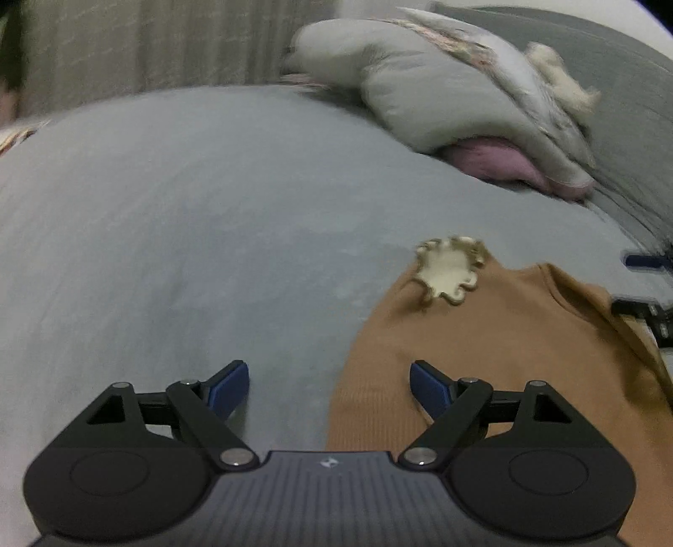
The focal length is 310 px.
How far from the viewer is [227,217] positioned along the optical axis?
0.909 ft

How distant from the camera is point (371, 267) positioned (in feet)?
0.83

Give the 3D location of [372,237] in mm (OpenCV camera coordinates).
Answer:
(39, -48, 287)

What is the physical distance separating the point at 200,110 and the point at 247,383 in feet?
2.46

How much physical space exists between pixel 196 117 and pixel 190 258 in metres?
0.54

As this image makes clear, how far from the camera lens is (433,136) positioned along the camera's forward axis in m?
0.53

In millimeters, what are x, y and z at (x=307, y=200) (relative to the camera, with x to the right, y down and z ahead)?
(-25, -96, 326)

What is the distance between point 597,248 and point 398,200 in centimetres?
41.3

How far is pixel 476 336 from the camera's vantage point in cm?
20.2

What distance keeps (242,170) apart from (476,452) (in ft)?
1.27

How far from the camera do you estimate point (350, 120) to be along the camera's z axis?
70.2 centimetres

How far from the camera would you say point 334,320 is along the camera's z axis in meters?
0.20

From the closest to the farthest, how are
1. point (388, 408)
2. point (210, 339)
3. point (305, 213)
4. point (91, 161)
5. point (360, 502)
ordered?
point (360, 502)
point (388, 408)
point (210, 339)
point (305, 213)
point (91, 161)

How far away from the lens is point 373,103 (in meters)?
0.66

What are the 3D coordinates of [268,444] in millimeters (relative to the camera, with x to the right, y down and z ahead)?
(-30, 74, 136)

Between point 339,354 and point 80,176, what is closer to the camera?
point 339,354

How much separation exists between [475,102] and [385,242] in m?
0.43

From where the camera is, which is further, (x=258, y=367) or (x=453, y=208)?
(x=453, y=208)

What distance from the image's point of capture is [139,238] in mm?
234

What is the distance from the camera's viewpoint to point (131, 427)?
0.204 feet

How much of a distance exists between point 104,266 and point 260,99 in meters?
0.82

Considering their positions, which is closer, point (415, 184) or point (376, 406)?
point (376, 406)

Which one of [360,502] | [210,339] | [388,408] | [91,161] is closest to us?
[360,502]
